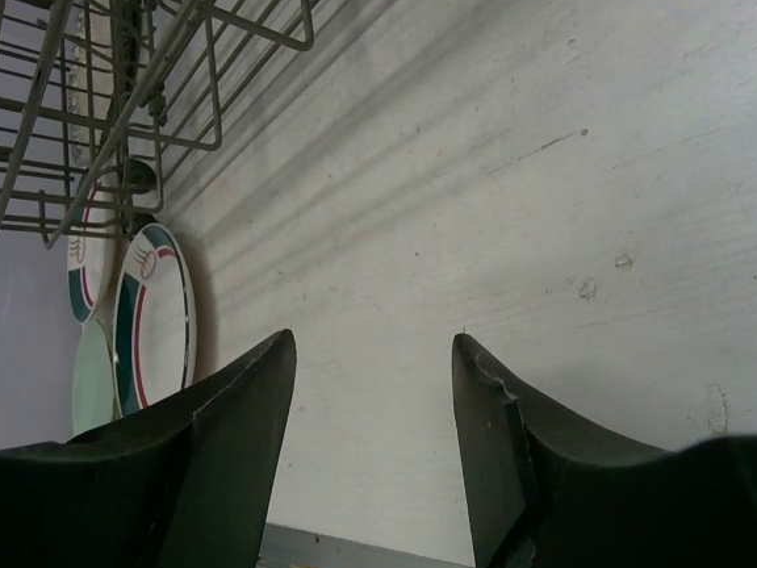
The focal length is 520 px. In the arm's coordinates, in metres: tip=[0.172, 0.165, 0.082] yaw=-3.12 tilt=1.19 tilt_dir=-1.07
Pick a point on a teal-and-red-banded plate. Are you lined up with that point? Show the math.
Teal-and-red-banded plate: pixel (155, 305)
Spot straight below the gripper: (518, 345)
Gap right in the image ≈ -0.400 m
Gap up in the image ≈ 0.027 m
Image right, in the arm's axes = (cos(yaw), sin(yaw)) = (cos(-3.12), sin(-3.12)) = (-1.000, -0.022)
Image up, in the arm's axes = (-sin(yaw), cos(yaw)) = (0.022, -1.000)
Move = gap right × image right + gap up × image up = -0.400 × (-1.000, -0.022) + 0.027 × (0.022, -1.000) = (0.401, -0.018) m
New position = tip + move = (0.172, 0.165) + (0.401, -0.018) = (0.573, 0.147) m
Length of the move = √(0.401² + (-0.018)²) = 0.401 m
Lined up (within 0.02 m)? 0.401 ≥ 0.02, so no
